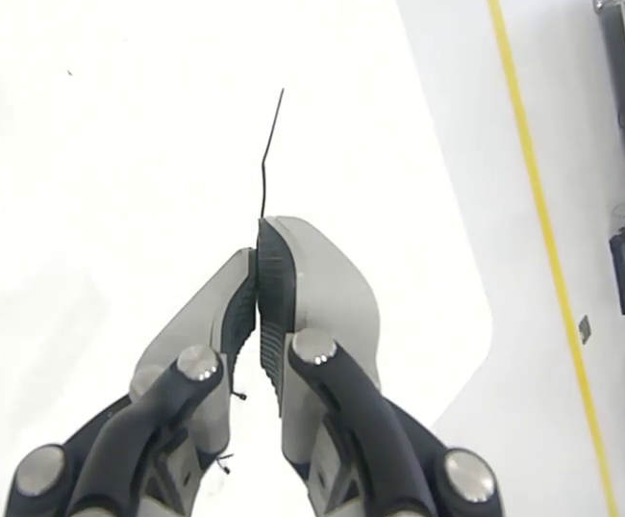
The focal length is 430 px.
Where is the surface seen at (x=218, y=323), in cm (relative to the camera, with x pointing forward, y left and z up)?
(9.7, 2.2, -1.5)

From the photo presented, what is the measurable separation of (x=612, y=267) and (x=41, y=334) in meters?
3.079

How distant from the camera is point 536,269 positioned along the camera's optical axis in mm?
2166

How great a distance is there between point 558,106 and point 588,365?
4.450 ft

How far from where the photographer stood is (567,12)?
2.384 m

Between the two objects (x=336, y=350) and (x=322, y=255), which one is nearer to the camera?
(x=336, y=350)

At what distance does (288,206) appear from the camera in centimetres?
37.4

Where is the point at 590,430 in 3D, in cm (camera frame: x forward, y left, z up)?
(248.5, -141.2, -88.5)

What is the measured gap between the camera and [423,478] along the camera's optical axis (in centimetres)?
7.0

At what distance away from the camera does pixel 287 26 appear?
1.214 feet

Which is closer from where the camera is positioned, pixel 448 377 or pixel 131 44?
pixel 131 44

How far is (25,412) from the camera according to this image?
24.1cm

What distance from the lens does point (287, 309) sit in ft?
0.339

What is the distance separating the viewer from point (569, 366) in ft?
7.726

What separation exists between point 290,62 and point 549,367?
2.270 metres

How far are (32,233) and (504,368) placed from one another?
2054mm

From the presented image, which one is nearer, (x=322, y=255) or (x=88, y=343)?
(x=322, y=255)

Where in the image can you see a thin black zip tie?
(267, 149)
